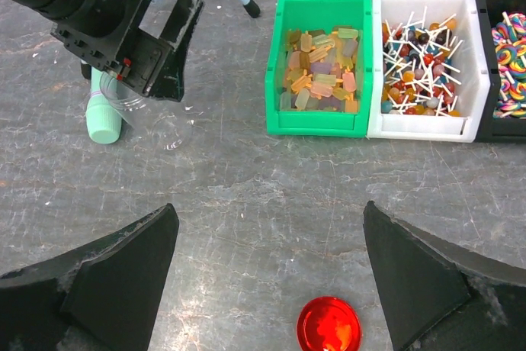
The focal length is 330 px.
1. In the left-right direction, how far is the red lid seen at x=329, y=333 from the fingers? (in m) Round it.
0.06 m to the right, approximately.
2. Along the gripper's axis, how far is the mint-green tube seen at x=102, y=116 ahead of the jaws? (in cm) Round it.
25 cm or so.
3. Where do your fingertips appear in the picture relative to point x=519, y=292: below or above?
The fingertips appear above point x=519, y=292 in the picture.
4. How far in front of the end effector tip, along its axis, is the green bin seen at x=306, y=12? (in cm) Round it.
Still 36 cm.
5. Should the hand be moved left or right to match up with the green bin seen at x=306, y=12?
Confirmed: right.
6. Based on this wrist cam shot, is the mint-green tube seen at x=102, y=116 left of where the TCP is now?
yes
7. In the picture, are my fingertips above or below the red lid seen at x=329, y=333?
The fingertips appear above the red lid seen at x=329, y=333 in the picture.
